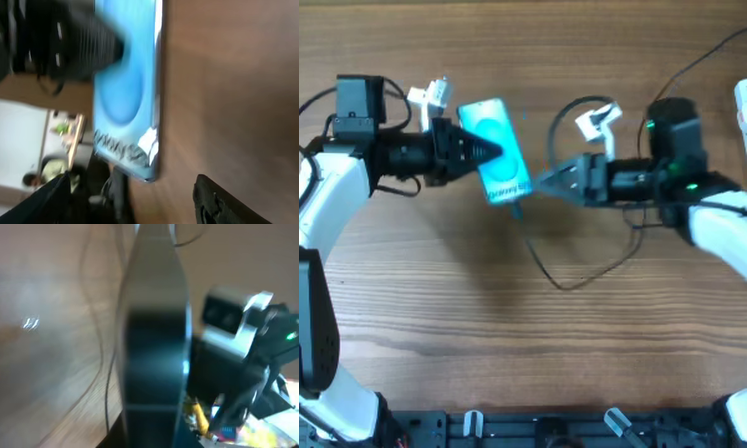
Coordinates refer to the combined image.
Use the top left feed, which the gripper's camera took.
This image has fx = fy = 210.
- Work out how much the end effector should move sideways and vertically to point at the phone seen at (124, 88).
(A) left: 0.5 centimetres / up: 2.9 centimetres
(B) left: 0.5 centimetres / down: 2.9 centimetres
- A
